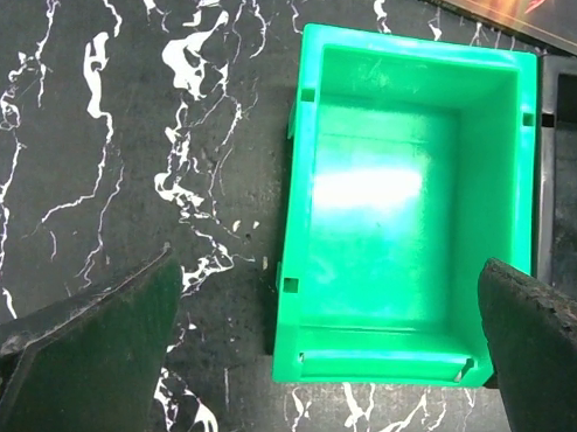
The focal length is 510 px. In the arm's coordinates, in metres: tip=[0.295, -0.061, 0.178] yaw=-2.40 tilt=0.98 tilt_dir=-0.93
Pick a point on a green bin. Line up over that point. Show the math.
Green bin: pixel (297, 213)
Where the gripper would land: (300, 261)
Gap right in the image ≈ -0.002 m
Gap up in the image ≈ 0.021 m
Image right, in the arm's axes = (cos(yaw), sin(yaw)) = (cos(-2.40), sin(-2.40)) = (-0.737, -0.675)
Image up, in the arm's axes = (-sin(yaw), cos(yaw)) = (0.675, -0.737)
Move = gap right × image right + gap up × image up = -0.002 × (-0.737, -0.675) + 0.021 × (0.675, -0.737) = (0.016, -0.014) m
Target = tip + move = (0.295, -0.061) + (0.016, -0.014) = (0.311, -0.075) m
Length of the move = √(0.016² + (-0.014)²) = 0.021 m
Already lined up (within 0.02 m)? 0.021 ≥ 0.02, so no
